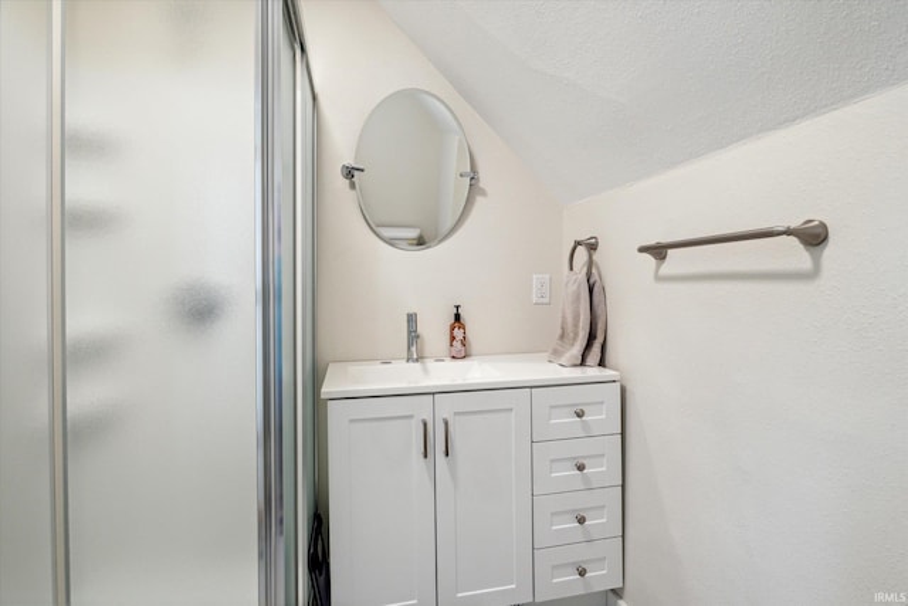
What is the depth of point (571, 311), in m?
1.433
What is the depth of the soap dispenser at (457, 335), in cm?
157.2
